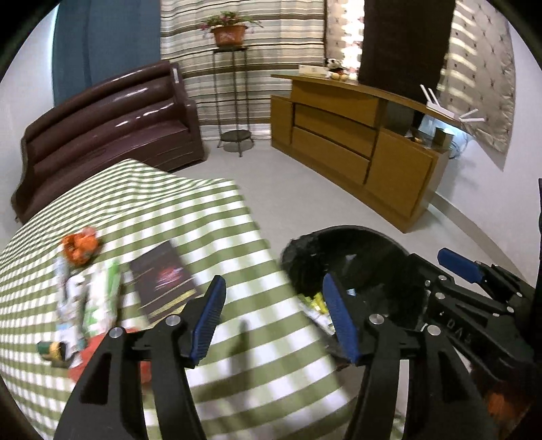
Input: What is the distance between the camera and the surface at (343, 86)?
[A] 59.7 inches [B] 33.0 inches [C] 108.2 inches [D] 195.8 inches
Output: [B]
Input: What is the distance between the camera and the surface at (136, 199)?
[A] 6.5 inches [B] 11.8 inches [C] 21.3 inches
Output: [B]
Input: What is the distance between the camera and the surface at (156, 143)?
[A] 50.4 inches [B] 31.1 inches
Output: [A]
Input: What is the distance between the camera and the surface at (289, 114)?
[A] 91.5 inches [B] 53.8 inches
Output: [B]
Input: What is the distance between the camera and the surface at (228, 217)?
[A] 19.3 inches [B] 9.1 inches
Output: [B]
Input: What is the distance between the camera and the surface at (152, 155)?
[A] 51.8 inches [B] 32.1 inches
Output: [A]
